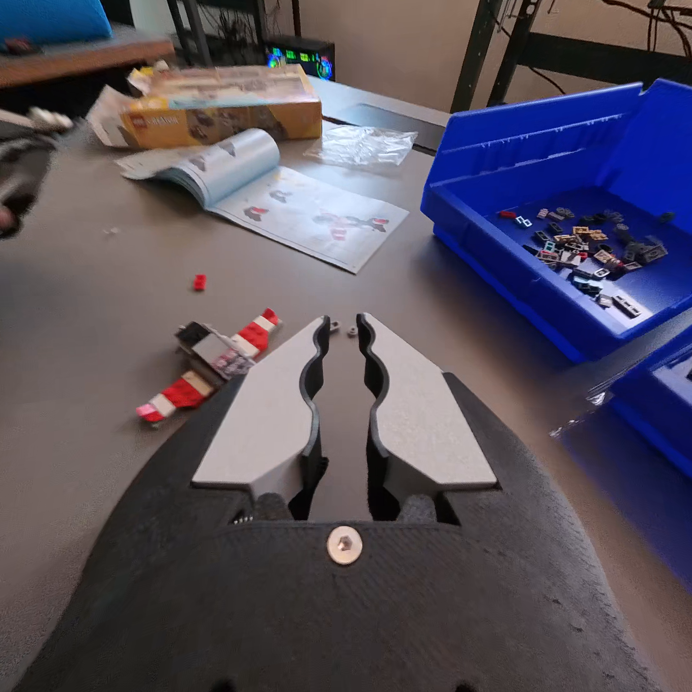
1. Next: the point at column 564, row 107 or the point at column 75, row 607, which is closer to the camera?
point at column 75, row 607
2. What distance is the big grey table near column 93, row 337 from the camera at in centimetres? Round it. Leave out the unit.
23
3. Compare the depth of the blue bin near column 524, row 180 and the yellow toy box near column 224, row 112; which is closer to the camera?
blue bin
